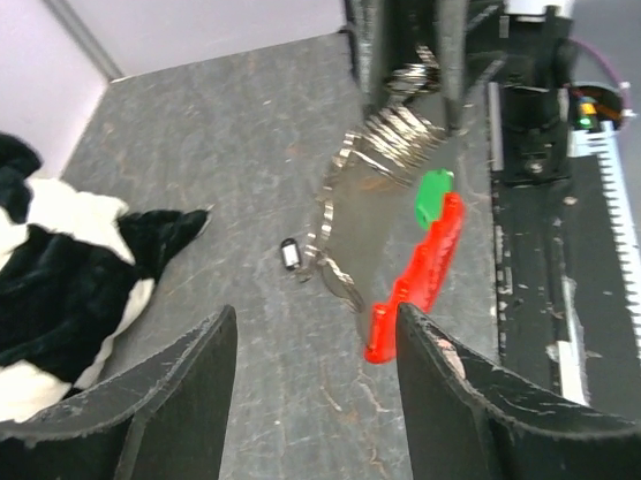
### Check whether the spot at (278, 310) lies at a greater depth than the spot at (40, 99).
No

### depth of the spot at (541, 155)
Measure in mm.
554

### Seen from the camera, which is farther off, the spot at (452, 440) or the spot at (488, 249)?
spot at (488, 249)

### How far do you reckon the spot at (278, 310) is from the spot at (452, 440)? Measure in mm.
493

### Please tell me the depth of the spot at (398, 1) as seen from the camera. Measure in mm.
194

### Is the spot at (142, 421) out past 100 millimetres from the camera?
No

